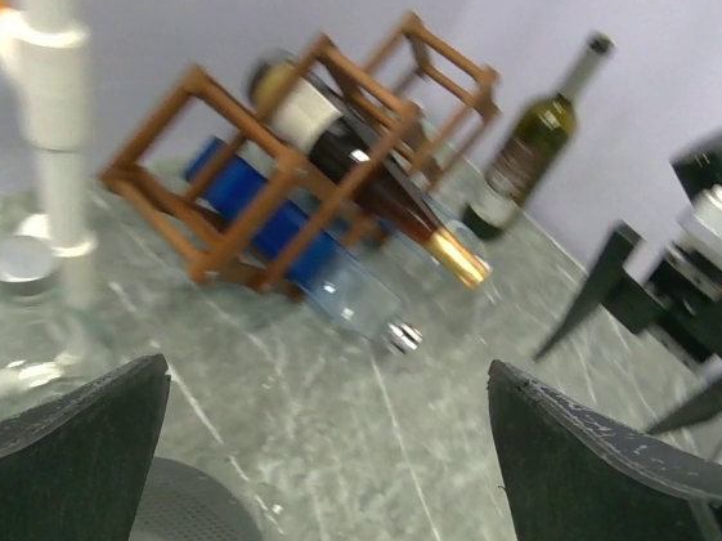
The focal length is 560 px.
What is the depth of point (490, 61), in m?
0.884
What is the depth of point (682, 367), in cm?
76.7
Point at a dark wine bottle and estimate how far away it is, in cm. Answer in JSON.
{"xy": [358, 155], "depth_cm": 54.7}
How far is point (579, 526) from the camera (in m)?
0.091
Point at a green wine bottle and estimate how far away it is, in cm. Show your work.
Location: (533, 129)
Edge pixels: (477, 235), (604, 34)
Size in the image = sqrt((604 - 477)^2 + (235 - 34)^2) = 238 px
Actual size ≈ 28.7 cm
Depth = focal length * actual size / size in the image = 560 * 28.7 / 238 = 67.5 cm
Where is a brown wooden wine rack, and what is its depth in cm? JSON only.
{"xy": [286, 164], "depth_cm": 41.5}
